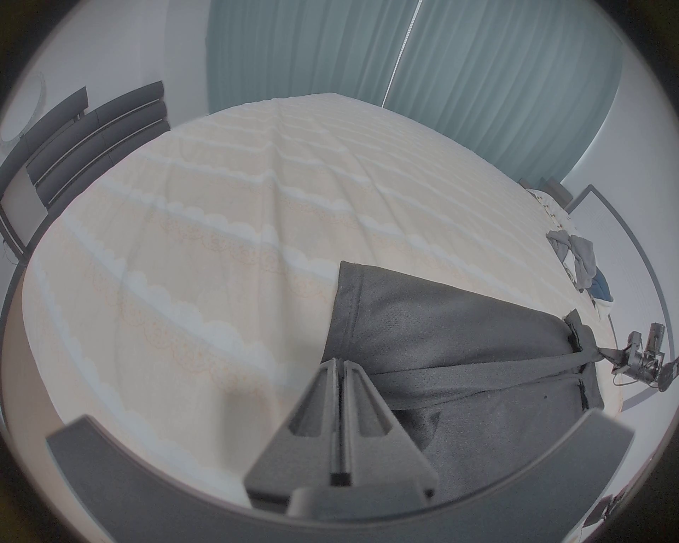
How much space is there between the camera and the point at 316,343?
108mm

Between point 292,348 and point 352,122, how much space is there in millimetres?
559

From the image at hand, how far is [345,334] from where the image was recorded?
111 mm

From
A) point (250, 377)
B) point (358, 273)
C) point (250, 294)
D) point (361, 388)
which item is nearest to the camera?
point (361, 388)

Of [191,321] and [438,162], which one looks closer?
[191,321]

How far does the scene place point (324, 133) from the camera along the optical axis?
31.1 centimetres

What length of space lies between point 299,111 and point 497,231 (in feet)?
1.844

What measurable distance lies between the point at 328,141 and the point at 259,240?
0.258 metres

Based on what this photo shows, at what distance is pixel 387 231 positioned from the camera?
0.181 meters

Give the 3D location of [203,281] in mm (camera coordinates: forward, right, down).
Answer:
(109, -93, 7)

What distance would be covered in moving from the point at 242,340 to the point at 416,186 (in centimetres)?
30.0

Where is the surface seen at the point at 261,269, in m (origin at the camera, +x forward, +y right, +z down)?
(0.124, -0.054, -0.001)

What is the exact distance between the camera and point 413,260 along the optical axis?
0.549 ft

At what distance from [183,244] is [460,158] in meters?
0.815

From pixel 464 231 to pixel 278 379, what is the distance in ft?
0.912

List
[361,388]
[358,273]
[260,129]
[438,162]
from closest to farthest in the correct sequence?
[361,388] → [358,273] → [260,129] → [438,162]

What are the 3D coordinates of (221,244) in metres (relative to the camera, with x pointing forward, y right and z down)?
(0.128, -0.091, -0.021)

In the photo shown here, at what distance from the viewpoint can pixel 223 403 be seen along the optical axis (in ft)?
0.246

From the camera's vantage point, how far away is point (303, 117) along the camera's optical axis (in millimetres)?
361

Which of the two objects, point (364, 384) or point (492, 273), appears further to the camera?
point (492, 273)

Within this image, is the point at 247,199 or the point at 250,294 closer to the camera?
the point at 250,294

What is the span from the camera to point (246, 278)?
0.387 feet

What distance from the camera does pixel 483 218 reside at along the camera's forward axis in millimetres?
274
